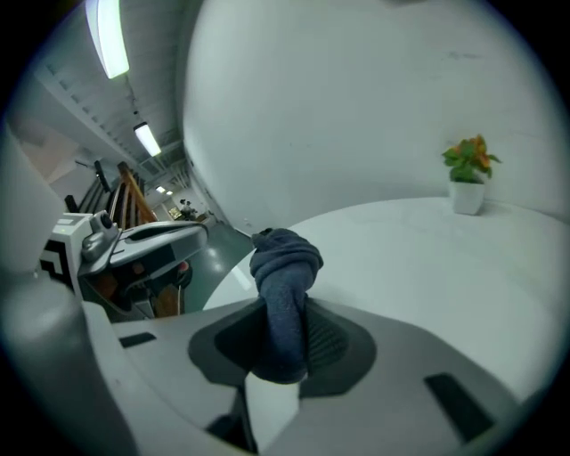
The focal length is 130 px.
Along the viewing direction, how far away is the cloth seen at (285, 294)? approximately 92mm
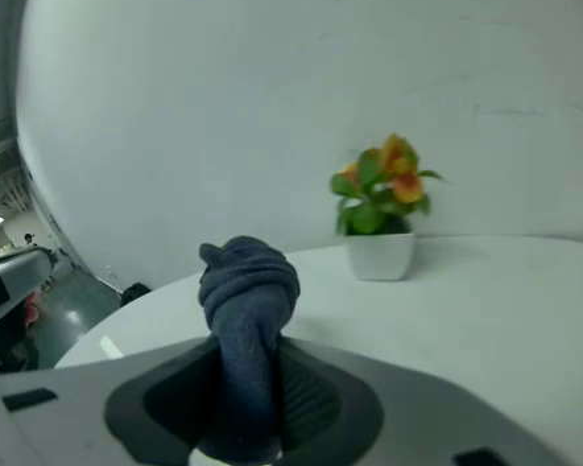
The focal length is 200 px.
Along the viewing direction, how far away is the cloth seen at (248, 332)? approximately 89mm
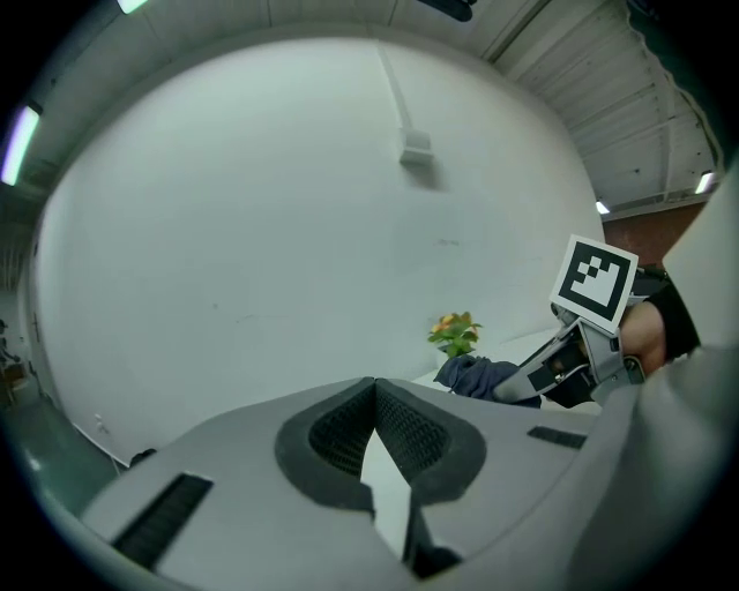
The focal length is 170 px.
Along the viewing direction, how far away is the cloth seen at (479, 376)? approximately 177mm
